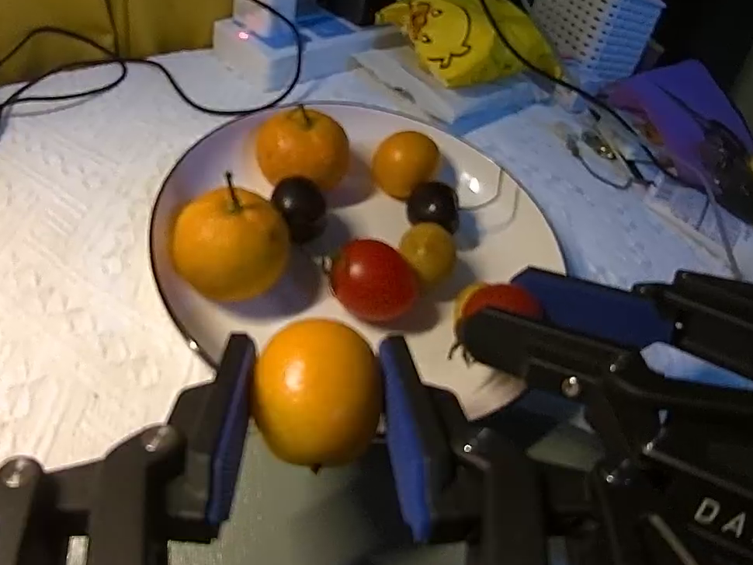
The actual distance between the white woven basket located at x=598, y=26 and the tomato located at x=370, y=278 is close to 343 millimeters.
The tomato located at x=370, y=278 is approximately 33 millimeters in width.
The white woven basket lies at roughly 334 millimeters from the camera.
The distance between the camera and the tomato located at x=370, y=278 comes out to 173 millimeters.
